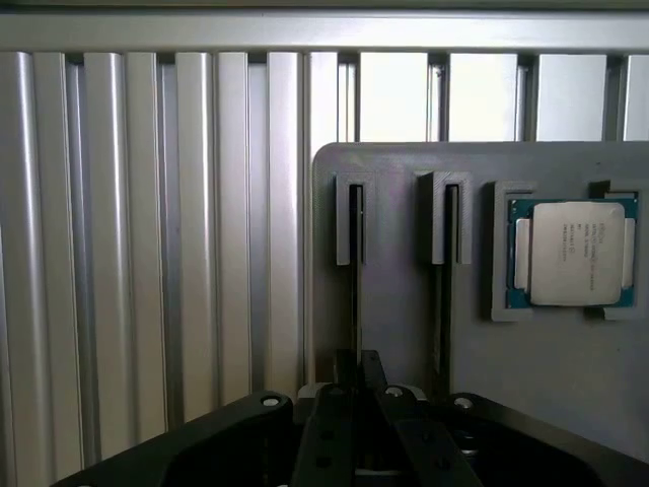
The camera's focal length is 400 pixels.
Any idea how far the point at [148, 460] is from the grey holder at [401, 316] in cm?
11.9
